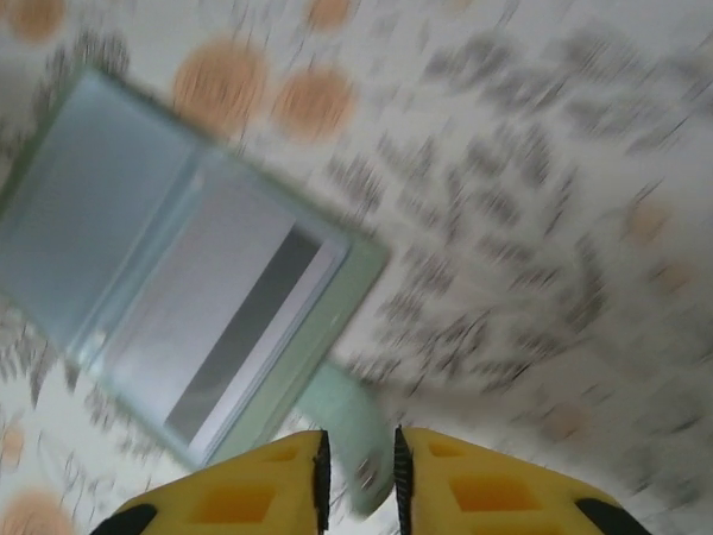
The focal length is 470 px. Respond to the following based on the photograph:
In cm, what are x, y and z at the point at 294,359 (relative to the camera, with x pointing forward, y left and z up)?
(15.7, 2.1, -3.1)

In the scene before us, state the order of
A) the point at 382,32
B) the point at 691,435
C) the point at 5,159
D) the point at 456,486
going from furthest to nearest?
the point at 5,159 → the point at 382,32 → the point at 691,435 → the point at 456,486

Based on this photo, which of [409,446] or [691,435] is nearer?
[409,446]

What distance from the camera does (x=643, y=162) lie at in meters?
0.145

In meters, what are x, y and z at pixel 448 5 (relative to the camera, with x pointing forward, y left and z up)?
(0.166, -0.033, 0.094)

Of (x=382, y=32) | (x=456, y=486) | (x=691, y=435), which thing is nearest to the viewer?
(x=456, y=486)

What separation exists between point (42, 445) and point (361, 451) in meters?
0.134

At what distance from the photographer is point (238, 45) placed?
18.5 cm

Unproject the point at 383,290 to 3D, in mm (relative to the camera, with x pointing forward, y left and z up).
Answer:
(160, -9, -8)

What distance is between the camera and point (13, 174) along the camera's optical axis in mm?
206

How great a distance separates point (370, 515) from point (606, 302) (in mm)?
102

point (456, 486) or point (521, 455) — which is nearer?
point (456, 486)

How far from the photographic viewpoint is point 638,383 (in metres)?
0.138

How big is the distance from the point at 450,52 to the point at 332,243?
79mm

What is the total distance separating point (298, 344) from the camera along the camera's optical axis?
157mm

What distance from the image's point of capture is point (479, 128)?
158 millimetres

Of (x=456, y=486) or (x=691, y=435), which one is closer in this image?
(x=456, y=486)

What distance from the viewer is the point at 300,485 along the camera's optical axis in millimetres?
67

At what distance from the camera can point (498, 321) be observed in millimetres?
149

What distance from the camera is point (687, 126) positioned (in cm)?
14.3

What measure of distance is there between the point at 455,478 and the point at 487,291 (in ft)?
0.294

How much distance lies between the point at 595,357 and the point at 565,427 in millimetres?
24

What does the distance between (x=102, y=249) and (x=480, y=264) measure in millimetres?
148
